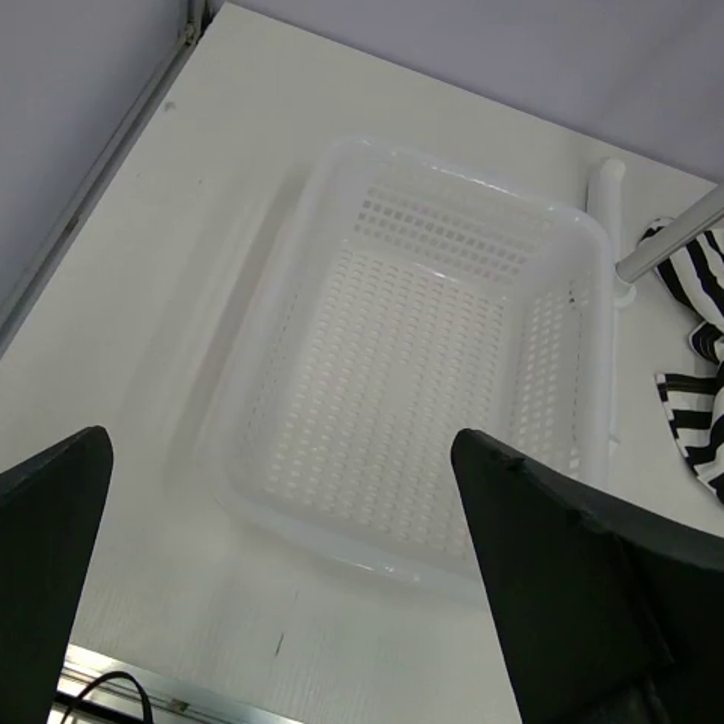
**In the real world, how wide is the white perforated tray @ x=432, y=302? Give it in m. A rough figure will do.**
Just about 0.27 meters.

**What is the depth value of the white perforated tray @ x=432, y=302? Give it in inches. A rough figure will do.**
Somewhere near 22 inches.

